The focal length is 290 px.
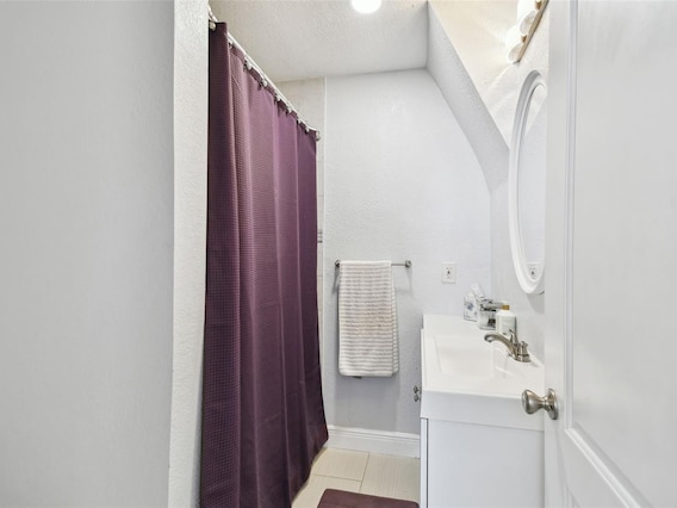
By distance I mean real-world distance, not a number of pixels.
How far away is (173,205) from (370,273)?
1181 millimetres

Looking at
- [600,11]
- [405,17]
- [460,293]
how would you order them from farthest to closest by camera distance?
1. [460,293]
2. [405,17]
3. [600,11]

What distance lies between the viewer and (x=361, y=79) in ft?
5.95

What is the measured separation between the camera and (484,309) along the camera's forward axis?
1.38 meters

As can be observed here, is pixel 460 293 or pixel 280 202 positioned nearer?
pixel 280 202

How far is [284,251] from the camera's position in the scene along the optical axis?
54.6 inches

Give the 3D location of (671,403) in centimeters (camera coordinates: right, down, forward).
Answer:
(39, 18, 32)

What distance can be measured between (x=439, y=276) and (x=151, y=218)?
4.71 ft

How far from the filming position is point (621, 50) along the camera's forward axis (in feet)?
1.33

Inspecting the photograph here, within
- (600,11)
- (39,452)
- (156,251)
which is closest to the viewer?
(600,11)

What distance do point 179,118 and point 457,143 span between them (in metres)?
1.48

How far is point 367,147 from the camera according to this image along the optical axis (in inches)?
70.8

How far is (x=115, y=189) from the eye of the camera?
77 centimetres

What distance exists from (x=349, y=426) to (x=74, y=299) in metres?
1.57

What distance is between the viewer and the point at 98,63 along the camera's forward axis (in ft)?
2.58

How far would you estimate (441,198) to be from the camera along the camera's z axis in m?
1.69

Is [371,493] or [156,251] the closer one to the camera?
[156,251]

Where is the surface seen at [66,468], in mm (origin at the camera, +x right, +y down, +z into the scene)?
(-721, 570, 823)

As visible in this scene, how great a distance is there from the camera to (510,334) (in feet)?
3.59

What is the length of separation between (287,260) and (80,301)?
0.75 metres

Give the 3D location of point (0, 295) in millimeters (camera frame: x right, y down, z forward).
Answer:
(-955, 117, 890)

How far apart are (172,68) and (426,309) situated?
5.11 feet
